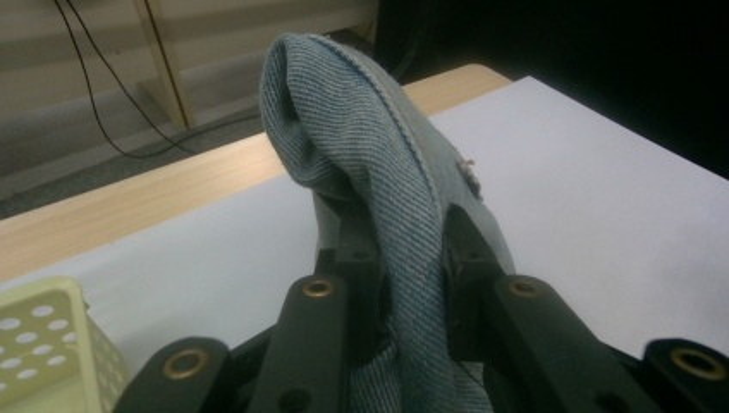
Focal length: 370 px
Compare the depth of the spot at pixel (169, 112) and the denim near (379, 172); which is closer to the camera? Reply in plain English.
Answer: Of the spot at pixel (169, 112) and the denim near (379, 172), the camera is closer to the denim near (379, 172).
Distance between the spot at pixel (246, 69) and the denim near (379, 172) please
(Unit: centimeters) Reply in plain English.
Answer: A straight line from the spot at pixel (246, 69) to the denim near (379, 172) would be 180 centimeters long.
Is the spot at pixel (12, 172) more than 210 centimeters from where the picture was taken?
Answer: no
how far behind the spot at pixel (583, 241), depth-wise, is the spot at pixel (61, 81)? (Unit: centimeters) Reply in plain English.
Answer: The extra depth of the spot at pixel (61, 81) over the spot at pixel (583, 241) is 72 centimeters.
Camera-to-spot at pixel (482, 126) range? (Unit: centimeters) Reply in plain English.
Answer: The spot at pixel (482, 126) appears at a camera distance of 48 centimeters.
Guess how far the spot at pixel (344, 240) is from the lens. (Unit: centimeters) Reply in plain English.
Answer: The estimated depth of the spot at pixel (344, 240) from the camera is 9 centimeters.
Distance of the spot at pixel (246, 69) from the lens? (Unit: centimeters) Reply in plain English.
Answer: In this image, the depth of the spot at pixel (246, 69) is roughly 170 centimeters.
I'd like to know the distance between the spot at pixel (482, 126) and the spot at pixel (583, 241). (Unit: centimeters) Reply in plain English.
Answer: The estimated distance from the spot at pixel (583, 241) to the spot at pixel (482, 126) is 19 centimeters.
